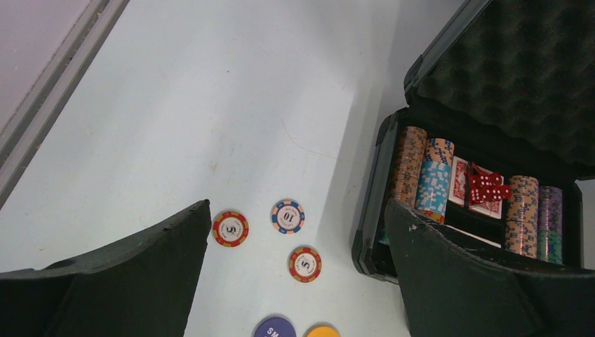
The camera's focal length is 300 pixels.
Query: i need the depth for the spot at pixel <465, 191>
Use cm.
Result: 41.7 cm
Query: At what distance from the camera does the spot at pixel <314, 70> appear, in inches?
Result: 16.7 in
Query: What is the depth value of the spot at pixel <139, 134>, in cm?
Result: 34.1 cm
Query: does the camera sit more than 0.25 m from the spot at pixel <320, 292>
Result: Yes
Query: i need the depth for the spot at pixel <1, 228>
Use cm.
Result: 28.7 cm
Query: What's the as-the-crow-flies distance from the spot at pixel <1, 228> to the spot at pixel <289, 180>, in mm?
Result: 291 mm
